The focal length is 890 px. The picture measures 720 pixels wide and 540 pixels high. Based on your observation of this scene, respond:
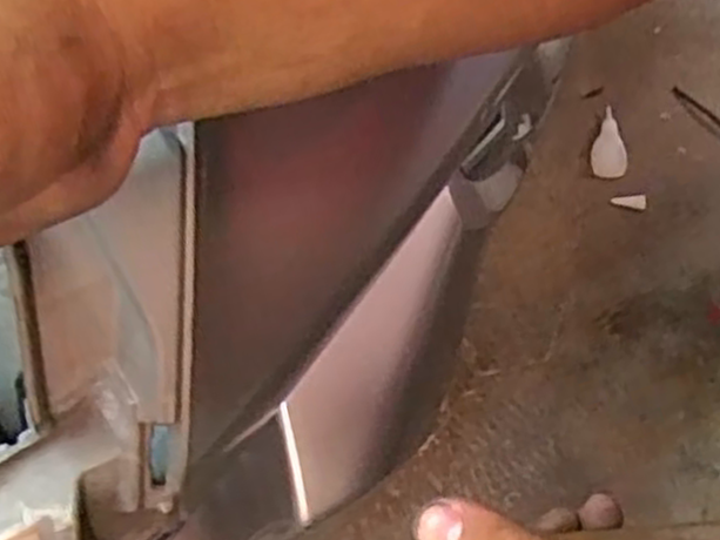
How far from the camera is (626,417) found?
76.5 cm

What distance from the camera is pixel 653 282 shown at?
0.820 metres

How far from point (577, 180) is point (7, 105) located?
2.531 feet

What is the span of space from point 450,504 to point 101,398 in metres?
0.159

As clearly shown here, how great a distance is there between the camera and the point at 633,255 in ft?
2.751

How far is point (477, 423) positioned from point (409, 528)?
0.112 m

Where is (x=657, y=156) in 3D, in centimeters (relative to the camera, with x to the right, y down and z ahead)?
(30.2, -11.3, 88.5)

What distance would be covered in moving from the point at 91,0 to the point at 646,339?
0.688 m

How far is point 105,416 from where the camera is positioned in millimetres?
370

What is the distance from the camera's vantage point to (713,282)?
0.809 metres

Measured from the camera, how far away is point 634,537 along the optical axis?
31.6 cm

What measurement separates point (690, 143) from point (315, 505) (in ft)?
1.925

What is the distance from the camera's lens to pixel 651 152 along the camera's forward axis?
2.907 feet

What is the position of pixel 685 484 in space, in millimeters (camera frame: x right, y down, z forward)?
(280, 185, 726)

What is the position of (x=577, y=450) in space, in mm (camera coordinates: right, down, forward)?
(194, 161, 762)

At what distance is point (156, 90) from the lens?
8.91 inches

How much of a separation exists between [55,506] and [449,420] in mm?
470

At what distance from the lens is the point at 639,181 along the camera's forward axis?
87.5 cm
